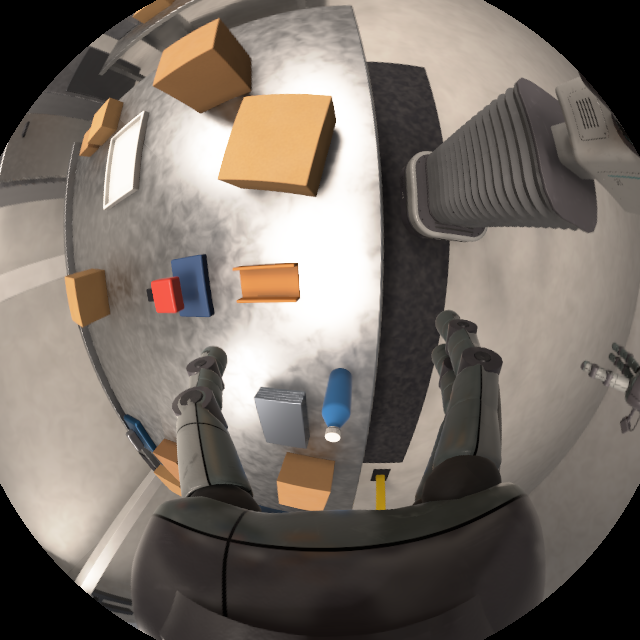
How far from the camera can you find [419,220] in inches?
35.61

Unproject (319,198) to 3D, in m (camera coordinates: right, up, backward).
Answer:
(-0.001, 0.278, -0.442)

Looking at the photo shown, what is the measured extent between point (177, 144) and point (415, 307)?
147.2cm

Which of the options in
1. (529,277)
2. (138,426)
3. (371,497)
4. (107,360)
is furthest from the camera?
(371,497)

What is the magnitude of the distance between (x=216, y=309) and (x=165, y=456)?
3.403ft

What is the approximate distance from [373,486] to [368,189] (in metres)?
3.013

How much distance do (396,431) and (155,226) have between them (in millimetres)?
2155

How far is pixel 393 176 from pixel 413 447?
2.320 metres

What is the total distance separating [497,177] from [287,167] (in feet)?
1.820

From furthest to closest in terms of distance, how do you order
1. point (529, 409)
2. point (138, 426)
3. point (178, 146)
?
point (529, 409)
point (138, 426)
point (178, 146)

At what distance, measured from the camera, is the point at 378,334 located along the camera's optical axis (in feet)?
1.752

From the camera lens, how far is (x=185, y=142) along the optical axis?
412 millimetres

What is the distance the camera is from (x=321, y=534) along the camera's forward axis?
0.068 ft

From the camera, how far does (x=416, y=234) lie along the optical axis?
106.4 cm

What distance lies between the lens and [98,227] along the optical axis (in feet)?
1.825

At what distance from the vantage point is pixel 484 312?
1245mm

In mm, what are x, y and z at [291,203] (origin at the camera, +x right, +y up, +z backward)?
(-67, 273, -455)

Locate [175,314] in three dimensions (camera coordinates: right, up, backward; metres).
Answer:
(-0.487, 0.019, -0.618)

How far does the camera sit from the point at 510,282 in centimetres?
113.1

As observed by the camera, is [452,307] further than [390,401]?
No

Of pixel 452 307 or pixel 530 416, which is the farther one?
pixel 530 416

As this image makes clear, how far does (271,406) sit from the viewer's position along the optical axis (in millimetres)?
598

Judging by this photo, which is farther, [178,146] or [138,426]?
[138,426]
